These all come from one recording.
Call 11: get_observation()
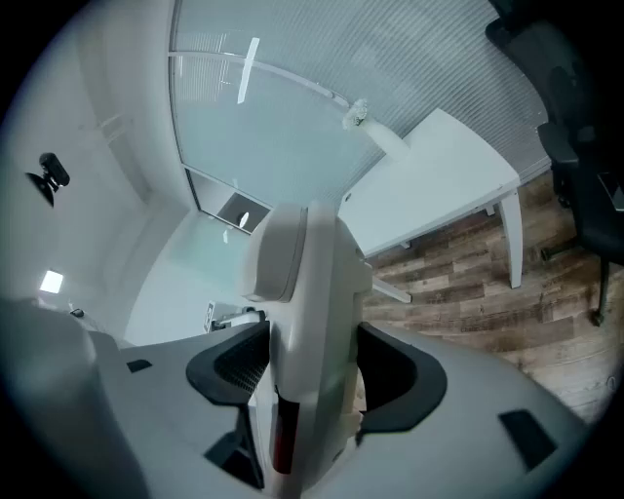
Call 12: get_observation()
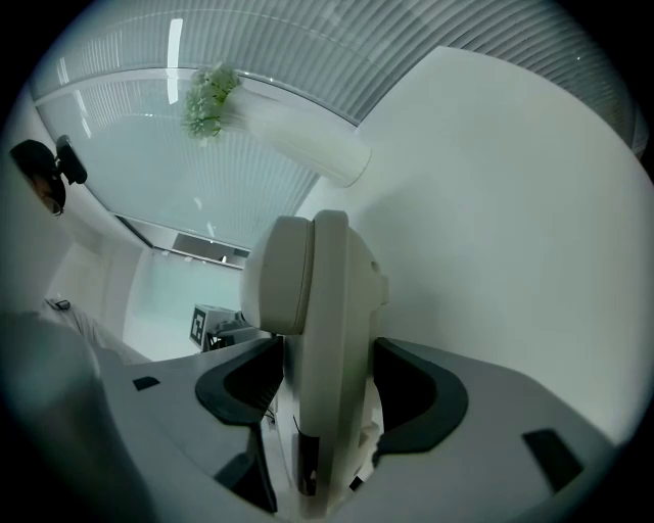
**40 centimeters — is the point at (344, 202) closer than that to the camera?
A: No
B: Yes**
B

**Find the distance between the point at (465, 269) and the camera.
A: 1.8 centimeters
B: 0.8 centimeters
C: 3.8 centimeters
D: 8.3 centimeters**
D

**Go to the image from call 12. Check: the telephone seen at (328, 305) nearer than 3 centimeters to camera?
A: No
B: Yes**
A

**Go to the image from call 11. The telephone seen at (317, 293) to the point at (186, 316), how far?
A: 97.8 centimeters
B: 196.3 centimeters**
B

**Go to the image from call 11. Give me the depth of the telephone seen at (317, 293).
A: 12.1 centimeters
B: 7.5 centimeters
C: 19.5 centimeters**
B

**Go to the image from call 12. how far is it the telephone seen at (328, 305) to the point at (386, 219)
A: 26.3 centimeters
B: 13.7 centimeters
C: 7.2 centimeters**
B

